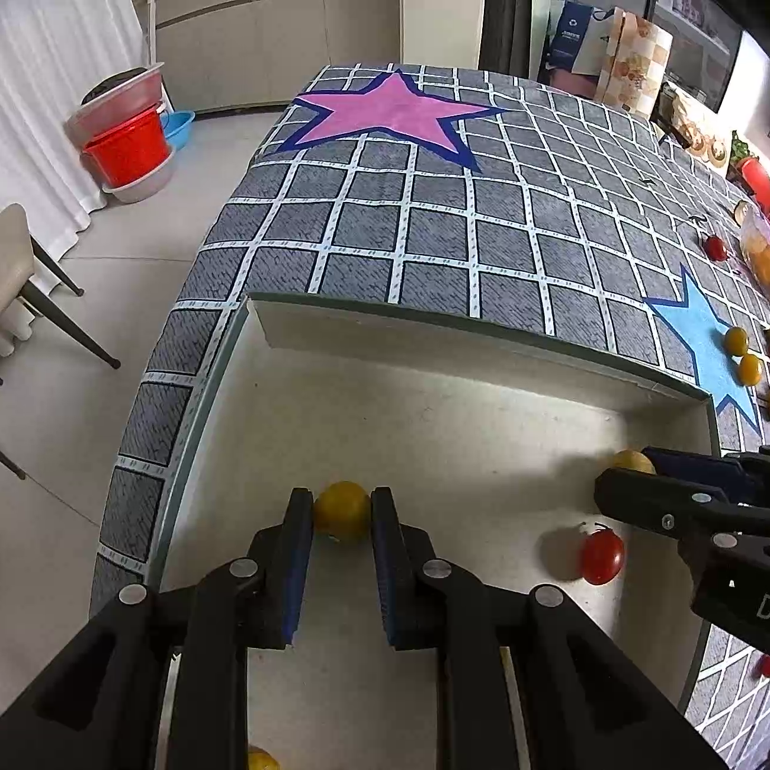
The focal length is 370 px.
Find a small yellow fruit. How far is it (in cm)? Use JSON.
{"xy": [343, 506], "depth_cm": 11.2}
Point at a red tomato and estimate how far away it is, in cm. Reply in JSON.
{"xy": [603, 549], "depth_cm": 10.0}
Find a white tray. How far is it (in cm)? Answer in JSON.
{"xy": [488, 429], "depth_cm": 13.6}
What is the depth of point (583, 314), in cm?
15.6
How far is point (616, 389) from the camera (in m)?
0.12
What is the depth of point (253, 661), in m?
0.11
